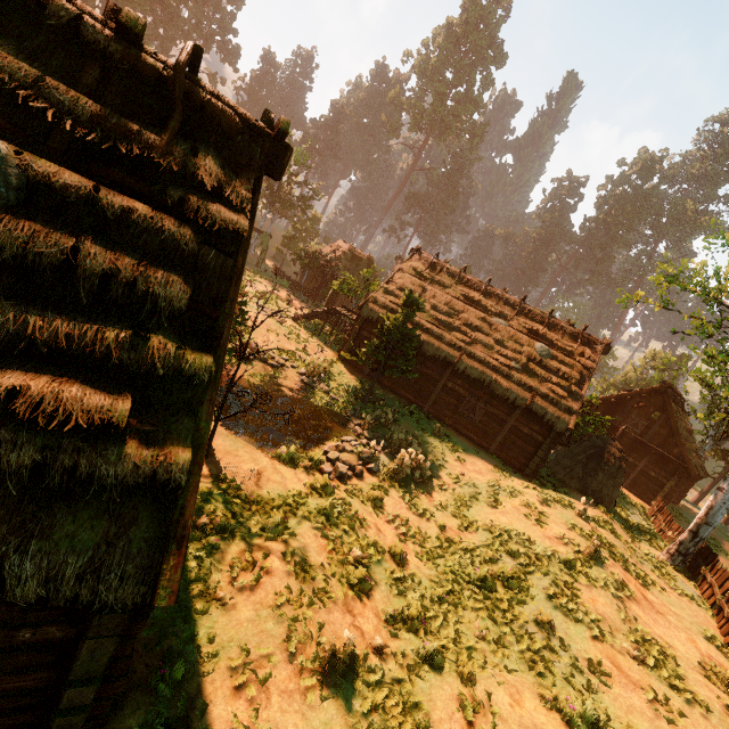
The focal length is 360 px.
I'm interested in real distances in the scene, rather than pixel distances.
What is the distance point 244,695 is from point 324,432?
10561mm

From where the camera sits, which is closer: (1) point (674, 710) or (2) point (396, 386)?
(1) point (674, 710)

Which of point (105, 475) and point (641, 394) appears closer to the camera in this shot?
point (105, 475)

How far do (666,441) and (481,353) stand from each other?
17.8 metres

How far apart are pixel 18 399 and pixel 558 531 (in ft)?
47.3

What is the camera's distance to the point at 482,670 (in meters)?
7.37

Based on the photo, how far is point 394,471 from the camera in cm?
1412

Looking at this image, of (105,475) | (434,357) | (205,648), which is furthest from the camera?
(434,357)

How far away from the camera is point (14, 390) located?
318 centimetres

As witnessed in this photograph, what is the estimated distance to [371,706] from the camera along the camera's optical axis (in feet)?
19.6

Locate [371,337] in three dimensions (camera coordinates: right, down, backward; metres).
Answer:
(0.43, -1.55, -21.17)

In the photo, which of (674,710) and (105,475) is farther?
(674,710)

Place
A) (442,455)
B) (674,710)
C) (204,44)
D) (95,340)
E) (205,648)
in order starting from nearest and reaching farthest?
1. (95,340)
2. (205,648)
3. (674,710)
4. (442,455)
5. (204,44)

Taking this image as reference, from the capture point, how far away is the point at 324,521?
9695 mm

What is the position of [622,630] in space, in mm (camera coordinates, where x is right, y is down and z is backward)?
(6459, 6658, -9125)

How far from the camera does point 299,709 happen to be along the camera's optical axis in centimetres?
562

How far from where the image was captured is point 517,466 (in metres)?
18.8

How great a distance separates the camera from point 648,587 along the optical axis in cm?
1155

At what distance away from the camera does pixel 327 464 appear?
12.8m

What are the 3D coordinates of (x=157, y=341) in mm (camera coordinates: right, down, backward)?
(-2146, -242, -3783)

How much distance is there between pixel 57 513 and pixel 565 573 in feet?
39.7

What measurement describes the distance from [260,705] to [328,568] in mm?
2964

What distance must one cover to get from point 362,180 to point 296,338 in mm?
63264
